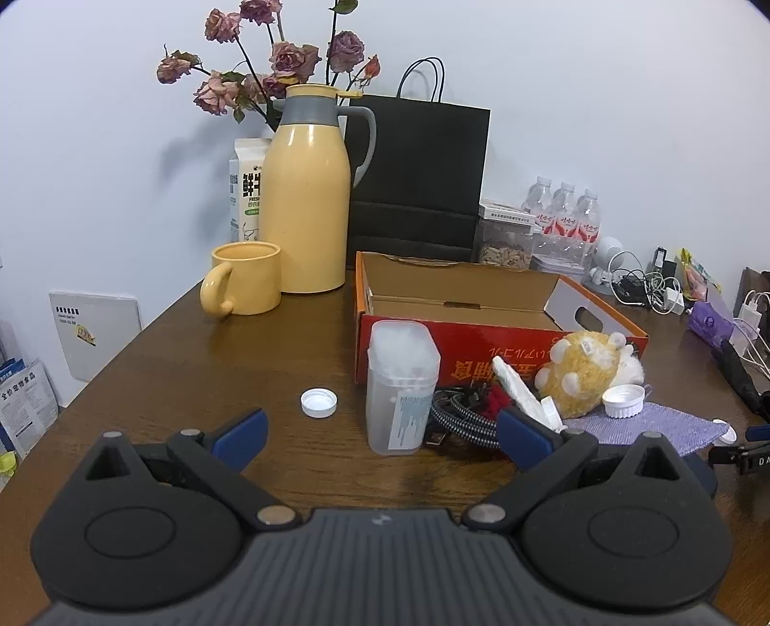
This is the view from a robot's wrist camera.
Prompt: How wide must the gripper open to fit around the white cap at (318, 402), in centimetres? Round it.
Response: Approximately 3 centimetres.

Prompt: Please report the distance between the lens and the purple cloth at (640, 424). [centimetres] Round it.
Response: The camera is 23 centimetres from the purple cloth at (640, 424).

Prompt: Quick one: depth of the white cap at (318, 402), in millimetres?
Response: Close to 296 millimetres.

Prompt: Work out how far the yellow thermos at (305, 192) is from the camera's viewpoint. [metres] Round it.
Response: About 0.47 metres from the camera.

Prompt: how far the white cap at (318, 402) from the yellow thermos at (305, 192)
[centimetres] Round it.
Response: It's about 30 centimetres.

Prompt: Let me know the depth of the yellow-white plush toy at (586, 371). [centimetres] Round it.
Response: Around 25 centimetres.

